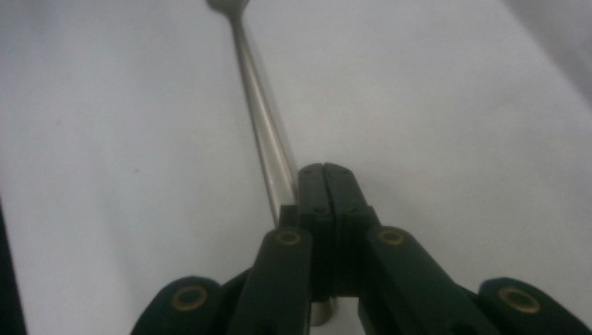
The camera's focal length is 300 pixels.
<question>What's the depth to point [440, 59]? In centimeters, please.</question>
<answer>11.8</answer>
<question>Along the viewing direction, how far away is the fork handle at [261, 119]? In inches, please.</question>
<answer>4.9</answer>
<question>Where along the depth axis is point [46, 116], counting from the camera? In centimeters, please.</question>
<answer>13.8</answer>
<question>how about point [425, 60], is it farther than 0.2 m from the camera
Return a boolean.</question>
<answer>False</answer>
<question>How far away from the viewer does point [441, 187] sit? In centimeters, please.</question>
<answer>10.9</answer>
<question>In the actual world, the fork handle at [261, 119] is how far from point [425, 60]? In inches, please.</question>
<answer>2.7</answer>
